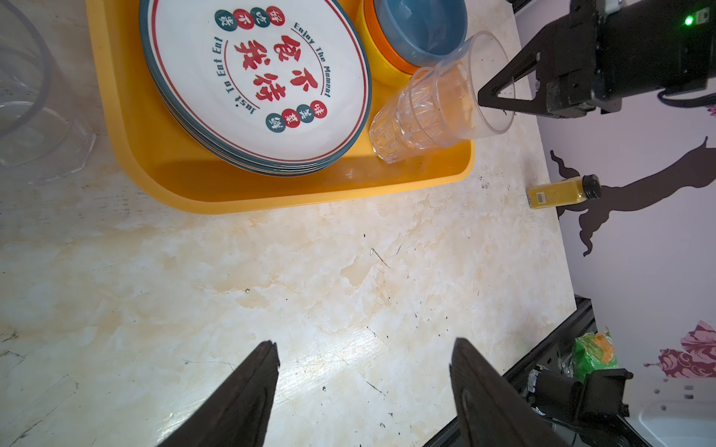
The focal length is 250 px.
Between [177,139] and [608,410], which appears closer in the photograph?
[177,139]

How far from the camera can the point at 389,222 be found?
33.1 cm

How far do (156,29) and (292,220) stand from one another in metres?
0.18

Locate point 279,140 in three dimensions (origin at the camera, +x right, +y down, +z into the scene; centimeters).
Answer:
(-7.8, -6.4, 23.7)

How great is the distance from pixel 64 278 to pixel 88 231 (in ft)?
0.11

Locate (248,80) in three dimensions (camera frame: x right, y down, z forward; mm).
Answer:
(-105, -115, 232)

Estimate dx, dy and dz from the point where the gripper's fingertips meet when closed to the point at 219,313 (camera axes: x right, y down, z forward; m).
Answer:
(-0.125, 0.032, 0.127)

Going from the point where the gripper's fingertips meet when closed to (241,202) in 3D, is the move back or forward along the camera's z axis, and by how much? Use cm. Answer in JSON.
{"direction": "forward", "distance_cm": 8.0}

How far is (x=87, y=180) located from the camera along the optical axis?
18.9cm

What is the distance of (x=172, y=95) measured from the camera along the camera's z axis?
18.6 centimetres

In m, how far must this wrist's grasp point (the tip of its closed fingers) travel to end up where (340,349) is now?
0.20

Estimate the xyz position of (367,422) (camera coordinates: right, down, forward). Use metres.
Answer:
(0.007, 0.220, 0.279)

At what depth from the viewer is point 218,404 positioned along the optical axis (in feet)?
0.21

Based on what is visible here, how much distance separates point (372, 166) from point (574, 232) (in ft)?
1.98

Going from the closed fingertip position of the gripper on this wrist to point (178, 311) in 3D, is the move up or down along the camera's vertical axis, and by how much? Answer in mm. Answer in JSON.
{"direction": "down", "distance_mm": 25}

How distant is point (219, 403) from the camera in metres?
0.06

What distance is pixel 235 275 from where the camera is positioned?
231mm

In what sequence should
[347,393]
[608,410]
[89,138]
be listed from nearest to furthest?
1. [89,138]
2. [347,393]
3. [608,410]

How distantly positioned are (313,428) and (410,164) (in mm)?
313

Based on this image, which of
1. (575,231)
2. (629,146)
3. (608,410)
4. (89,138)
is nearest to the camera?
(89,138)

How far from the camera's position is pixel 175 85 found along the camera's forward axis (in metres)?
0.19

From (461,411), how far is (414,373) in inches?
10.63

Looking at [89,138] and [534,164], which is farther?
[534,164]

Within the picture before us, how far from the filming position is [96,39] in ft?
0.48

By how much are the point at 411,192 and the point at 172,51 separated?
0.946ft

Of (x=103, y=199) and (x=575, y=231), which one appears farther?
(x=575, y=231)

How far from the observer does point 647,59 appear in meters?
0.16
